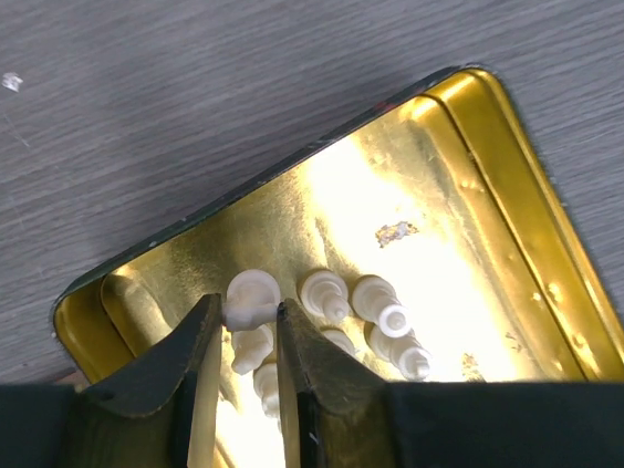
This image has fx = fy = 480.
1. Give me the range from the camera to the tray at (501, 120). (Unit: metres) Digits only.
0.17
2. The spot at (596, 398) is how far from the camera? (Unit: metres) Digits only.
0.03
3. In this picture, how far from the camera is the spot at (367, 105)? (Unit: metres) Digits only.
0.21
